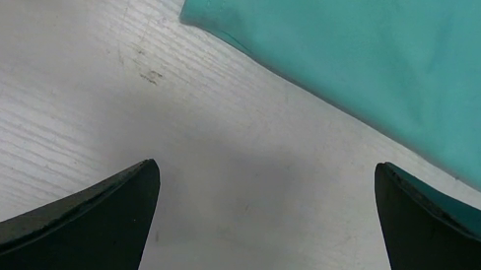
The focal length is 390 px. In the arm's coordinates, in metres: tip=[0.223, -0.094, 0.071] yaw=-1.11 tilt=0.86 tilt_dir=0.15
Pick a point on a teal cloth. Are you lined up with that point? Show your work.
Teal cloth: pixel (431, 7)
Spot straight below the gripper: (236, 149)
Gap right in the picture: about 0.115 m
Gap up in the picture: about 0.081 m
Picture right, in the arm's axes = (cos(yaw), sin(yaw)) = (cos(-1.11), sin(-1.11)) = (0.445, -0.896)
Picture up, in the arm's axes = (-sin(yaw), cos(yaw)) = (0.896, 0.445)
Move = gap right * picture right + gap up * picture up = 0.115 * (0.445, -0.896) + 0.081 * (0.896, 0.445) = (0.124, -0.067) m
Target = tip + move = (0.223, -0.094) + (0.124, -0.067) = (0.347, -0.161) m
Distance to move = sqrt(0.124^2 + (-0.067)^2) = 0.141 m
Lined up (within 0.02 m)? 0.141 >= 0.02, so no
